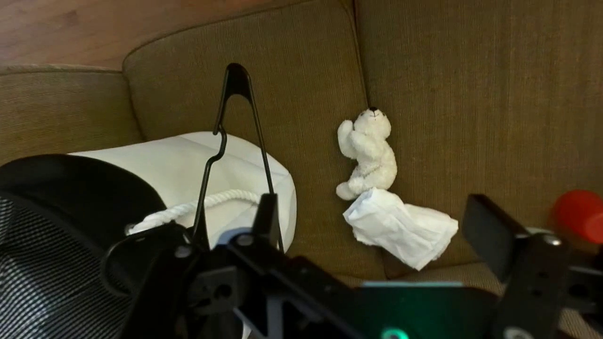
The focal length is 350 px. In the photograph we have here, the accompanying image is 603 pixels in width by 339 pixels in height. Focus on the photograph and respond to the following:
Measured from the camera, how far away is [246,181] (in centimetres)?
61.1

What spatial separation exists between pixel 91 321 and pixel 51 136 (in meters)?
0.382

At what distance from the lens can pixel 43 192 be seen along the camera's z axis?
1.198 feet

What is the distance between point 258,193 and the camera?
0.608 metres

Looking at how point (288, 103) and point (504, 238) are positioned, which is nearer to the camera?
point (504, 238)

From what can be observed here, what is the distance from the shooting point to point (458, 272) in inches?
27.72

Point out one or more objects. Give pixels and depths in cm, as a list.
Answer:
- toy [374,155]: 64.1 cm
- white cloth [403,228]: 66.0 cm

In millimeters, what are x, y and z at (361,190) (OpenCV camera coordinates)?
(114, 39, 684)

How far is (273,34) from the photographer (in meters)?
0.691

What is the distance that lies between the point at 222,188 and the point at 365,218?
28.9 centimetres

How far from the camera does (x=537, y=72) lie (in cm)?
58.7

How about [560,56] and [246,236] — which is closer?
[246,236]

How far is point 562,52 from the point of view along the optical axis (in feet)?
1.876

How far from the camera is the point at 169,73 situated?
2.524 ft

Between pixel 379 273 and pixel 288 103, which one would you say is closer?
pixel 288 103

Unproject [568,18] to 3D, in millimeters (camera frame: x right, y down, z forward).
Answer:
(427, -247, 559)

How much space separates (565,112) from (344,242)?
47.2cm

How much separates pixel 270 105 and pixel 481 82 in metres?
0.401
